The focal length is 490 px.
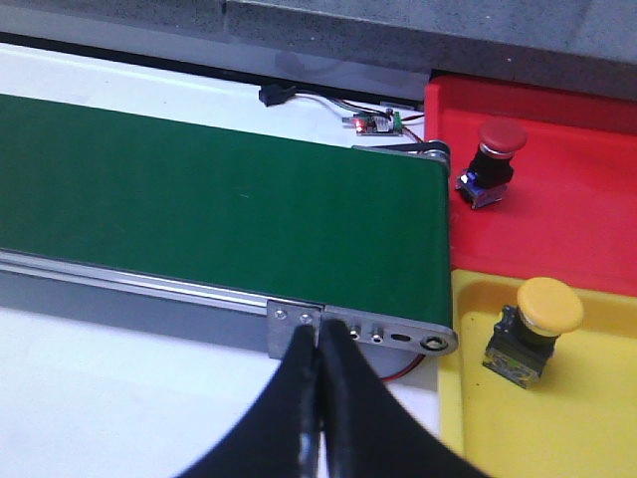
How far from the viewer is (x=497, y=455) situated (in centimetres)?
30.5

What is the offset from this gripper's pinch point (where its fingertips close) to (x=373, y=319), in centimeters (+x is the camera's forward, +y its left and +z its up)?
(16.8, -3.1, -2.1)

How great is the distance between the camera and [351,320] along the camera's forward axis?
28.8cm

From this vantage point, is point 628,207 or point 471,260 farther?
point 628,207

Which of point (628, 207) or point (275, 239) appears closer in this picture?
point (275, 239)

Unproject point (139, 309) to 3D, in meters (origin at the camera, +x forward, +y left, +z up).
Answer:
(0.357, 0.127, -0.059)

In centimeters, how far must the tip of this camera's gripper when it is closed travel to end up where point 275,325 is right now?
19.4

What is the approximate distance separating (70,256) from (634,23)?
0.582 m

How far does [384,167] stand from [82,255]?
21.7cm

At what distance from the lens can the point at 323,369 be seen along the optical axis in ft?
0.295

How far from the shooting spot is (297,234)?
12.78 inches

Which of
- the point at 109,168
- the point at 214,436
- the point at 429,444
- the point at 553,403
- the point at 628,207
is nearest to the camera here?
the point at 429,444

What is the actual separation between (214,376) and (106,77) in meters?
0.389

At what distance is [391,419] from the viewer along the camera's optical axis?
0.240 feet

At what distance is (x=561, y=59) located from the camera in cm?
47.1

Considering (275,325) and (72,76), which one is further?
(72,76)

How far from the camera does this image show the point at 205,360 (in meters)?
0.336

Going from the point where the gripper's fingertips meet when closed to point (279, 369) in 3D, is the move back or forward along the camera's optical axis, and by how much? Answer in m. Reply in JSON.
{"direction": "back", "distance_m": 0.026}

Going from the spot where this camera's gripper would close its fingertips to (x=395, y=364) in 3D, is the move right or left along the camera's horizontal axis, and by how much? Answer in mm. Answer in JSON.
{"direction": "right", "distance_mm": 53}

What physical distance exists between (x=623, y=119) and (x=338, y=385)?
0.547 m

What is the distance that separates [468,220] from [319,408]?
37.5cm

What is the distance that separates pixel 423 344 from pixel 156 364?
177 millimetres

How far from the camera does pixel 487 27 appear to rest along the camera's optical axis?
489 millimetres

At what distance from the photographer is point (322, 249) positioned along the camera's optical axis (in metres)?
0.318

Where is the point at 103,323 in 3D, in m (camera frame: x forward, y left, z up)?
(0.349, 0.150, -0.068)

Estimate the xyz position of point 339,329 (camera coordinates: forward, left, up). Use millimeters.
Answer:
(108, -5, -22)

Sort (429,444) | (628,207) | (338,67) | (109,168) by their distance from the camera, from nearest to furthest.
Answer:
(429,444) → (109,168) → (628,207) → (338,67)
